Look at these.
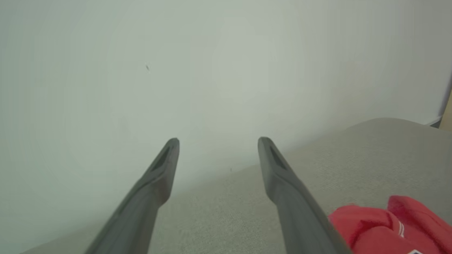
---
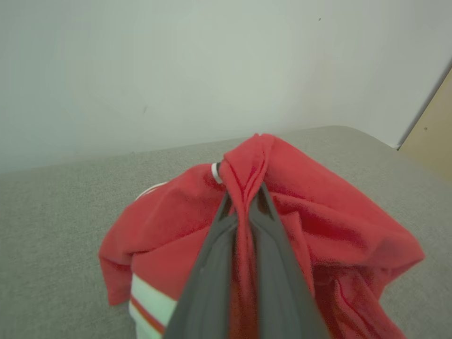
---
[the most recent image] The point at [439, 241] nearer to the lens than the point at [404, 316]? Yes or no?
no
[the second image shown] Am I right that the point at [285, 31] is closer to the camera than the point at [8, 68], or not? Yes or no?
no
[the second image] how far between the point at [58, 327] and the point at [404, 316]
Approximately 0.263 m.
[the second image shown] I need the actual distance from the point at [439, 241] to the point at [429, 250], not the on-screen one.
roughly 0.032 m
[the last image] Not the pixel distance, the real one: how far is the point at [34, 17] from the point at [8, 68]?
That's roughly 0.076 m.
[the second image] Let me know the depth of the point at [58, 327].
Approximately 0.137 m.
